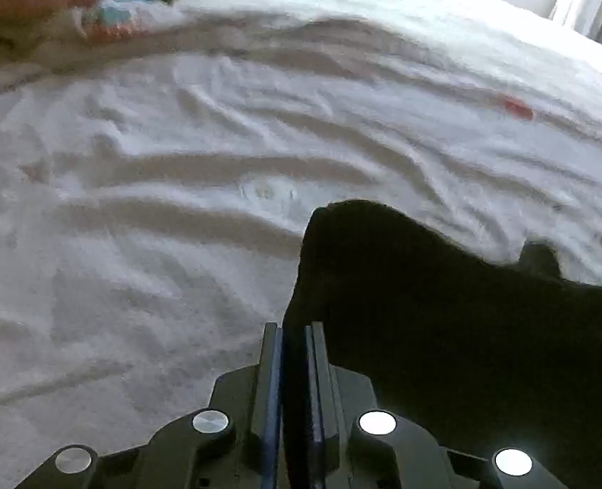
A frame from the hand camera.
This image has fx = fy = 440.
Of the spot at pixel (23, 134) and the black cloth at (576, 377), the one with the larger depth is the spot at pixel (23, 134).
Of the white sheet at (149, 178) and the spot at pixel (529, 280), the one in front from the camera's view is the spot at pixel (529, 280).
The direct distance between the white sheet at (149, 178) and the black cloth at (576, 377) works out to 0.242 m.
